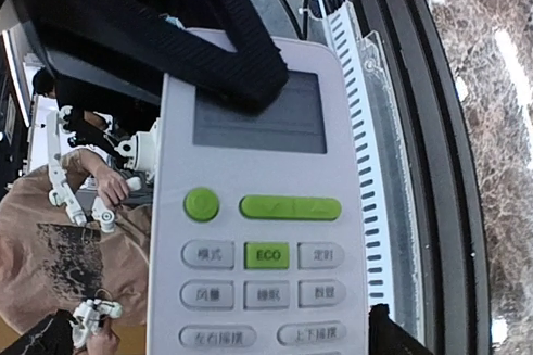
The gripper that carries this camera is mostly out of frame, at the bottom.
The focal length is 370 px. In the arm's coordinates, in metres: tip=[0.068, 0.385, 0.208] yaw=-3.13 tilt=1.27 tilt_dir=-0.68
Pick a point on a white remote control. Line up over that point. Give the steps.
White remote control: at (256, 316)
Going straight down, the gripper lands at: (523, 262)
Gap right in the picture ~ 0.018 m (measured parallel to the ground, though from here the point appears left of the landing spot)
Gap up in the picture ~ 0.011 m (measured parallel to the ground, though from here the point appears below the landing spot)
Picture right, in the arm's axes = (cos(yaw), sin(yaw)) = (cos(-3.13), sin(-3.13)) = (-1.000, -0.012)
Picture up, in the arm's axes = (-sin(yaw), cos(yaw)) = (0.012, -1.000)
Move = gap right * picture right + gap up * picture up = 0.018 * (-1.000, -0.012) + 0.011 * (0.012, -1.000) = (-0.018, -0.011) m
Goal = tip + move = (0.068, 0.385) + (-0.018, -0.011) = (0.050, 0.374) m
Distance to move = sqrt((-0.018)**2 + (-0.011)**2) = 0.021 m
Lined up to begin with (within 0.02 m)? 0.021 >= 0.02, so no
